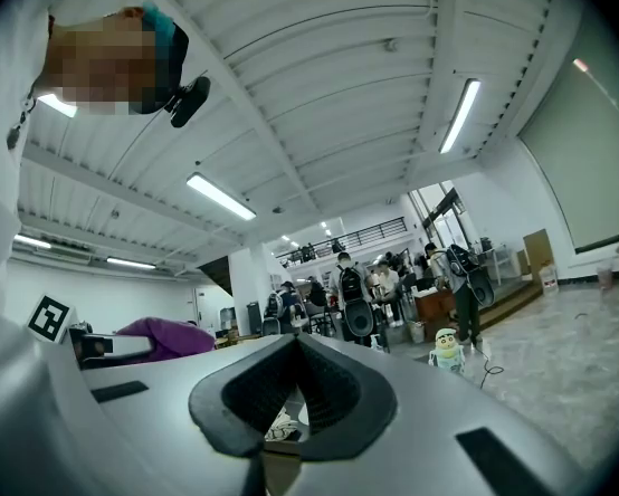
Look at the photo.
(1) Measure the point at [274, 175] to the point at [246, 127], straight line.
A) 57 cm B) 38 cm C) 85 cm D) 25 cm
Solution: C)
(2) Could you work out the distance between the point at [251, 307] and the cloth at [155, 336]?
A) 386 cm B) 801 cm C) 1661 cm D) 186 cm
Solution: A)
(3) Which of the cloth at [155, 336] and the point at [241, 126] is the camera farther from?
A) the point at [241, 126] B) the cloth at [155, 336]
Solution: A)
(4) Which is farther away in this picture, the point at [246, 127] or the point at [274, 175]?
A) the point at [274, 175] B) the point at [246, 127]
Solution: A)
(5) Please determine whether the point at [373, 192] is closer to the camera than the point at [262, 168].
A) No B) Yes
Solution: A)
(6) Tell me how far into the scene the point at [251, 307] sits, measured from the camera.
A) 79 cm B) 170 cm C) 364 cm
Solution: C)
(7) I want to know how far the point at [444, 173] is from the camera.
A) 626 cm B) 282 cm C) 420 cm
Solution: B)
